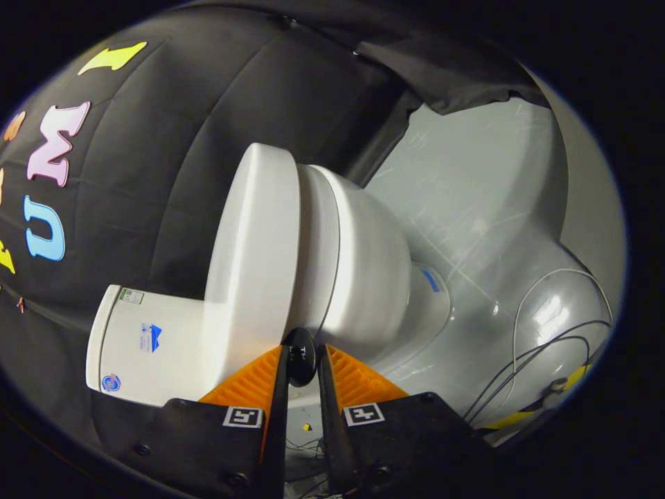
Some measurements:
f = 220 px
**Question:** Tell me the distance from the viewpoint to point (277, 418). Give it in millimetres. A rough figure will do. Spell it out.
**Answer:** fifty-eight millimetres

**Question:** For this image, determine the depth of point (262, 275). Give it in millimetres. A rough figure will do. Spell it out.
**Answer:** one hundred twenty-two millimetres

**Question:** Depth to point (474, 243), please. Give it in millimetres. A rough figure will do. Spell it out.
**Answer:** four hundred seventy-two millimetres

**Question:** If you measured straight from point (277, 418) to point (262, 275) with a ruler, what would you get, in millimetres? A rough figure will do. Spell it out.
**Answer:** eighty-eight millimetres

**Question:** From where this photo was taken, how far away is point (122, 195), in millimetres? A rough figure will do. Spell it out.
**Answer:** four hundred forty-one millimetres

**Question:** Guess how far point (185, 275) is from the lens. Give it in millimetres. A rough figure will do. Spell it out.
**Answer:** seven hundred thirty millimetres

